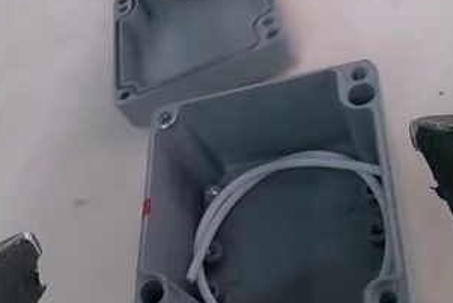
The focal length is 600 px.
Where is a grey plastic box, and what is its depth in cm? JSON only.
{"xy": [303, 243], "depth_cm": 18.6}
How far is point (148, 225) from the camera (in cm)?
16.2
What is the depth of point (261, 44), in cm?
23.1
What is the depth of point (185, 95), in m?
0.241
